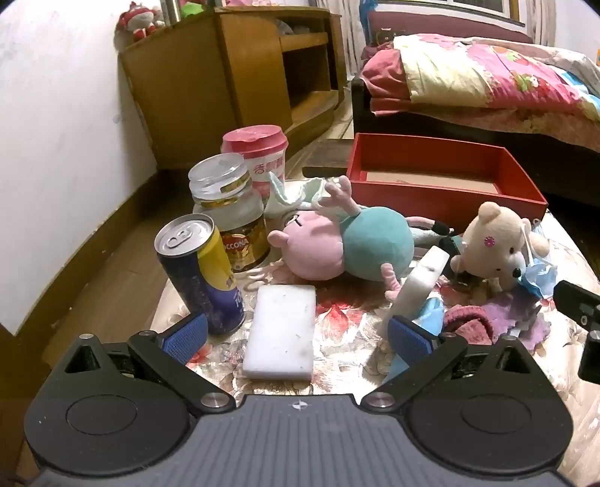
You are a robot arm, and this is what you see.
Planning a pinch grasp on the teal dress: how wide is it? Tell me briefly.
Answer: 7.0 cm, roughly.
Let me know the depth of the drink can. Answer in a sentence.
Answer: Its depth is about 20.9 cm.
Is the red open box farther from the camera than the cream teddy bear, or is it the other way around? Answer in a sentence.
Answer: The red open box sits farther back.
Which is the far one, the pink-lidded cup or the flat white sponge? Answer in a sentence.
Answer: My answer is the pink-lidded cup.
